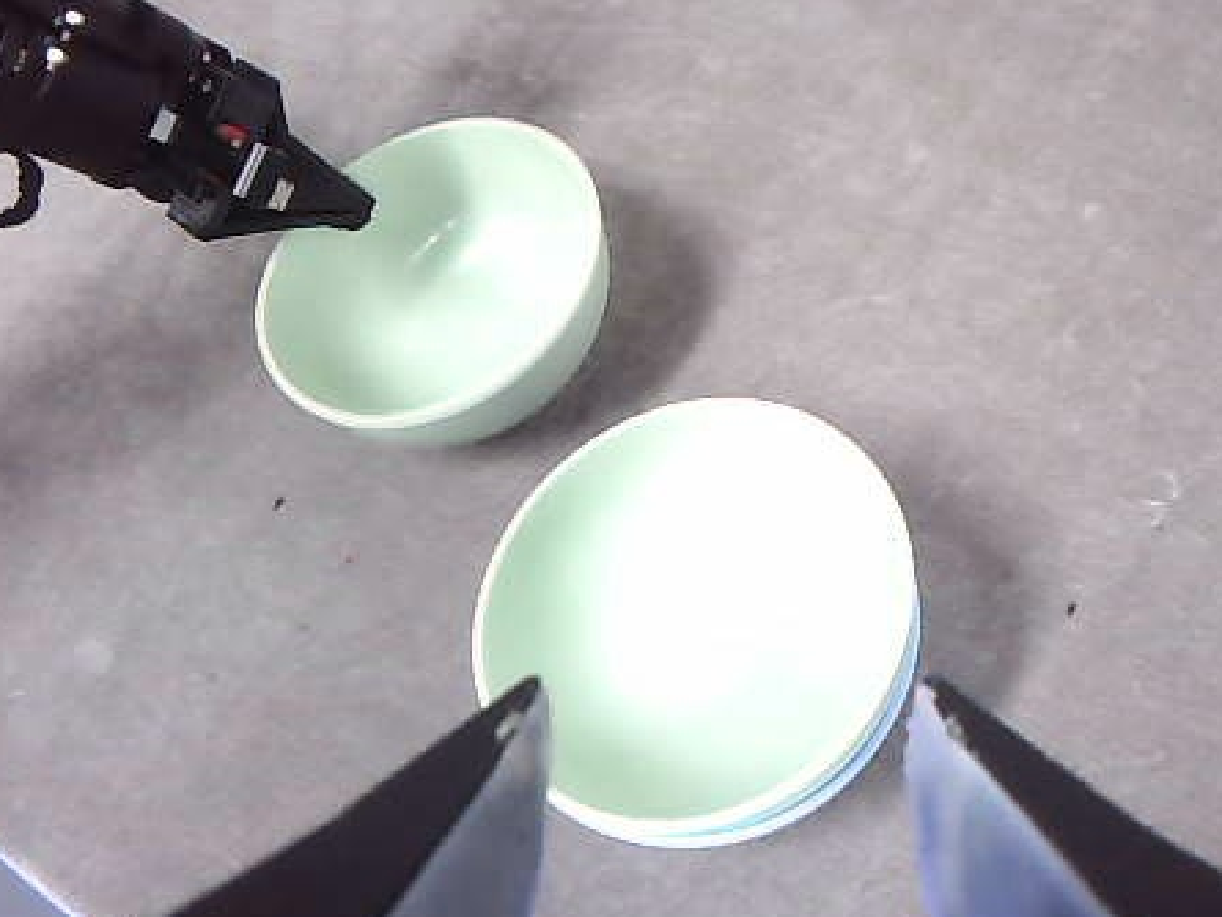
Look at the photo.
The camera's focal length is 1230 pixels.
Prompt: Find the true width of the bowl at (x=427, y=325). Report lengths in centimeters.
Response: Roughly 12.8 centimeters.

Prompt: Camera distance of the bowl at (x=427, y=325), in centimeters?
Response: The depth is 50.1 centimeters.

